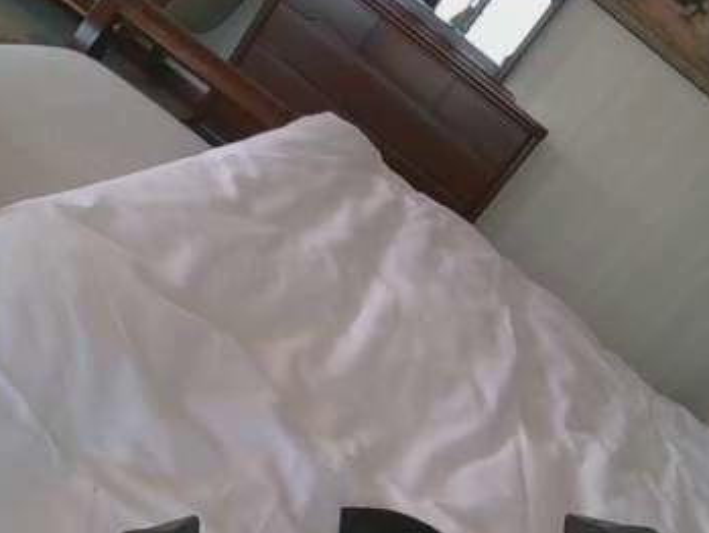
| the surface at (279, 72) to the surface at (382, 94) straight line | 0.40 metres |
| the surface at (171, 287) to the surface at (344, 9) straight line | 2.64 metres |
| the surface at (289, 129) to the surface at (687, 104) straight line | 2.59 metres |
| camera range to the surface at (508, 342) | 1.10 metres |
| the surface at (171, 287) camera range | 0.58 metres |
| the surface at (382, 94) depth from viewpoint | 3.08 metres |
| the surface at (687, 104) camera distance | 3.42 metres |
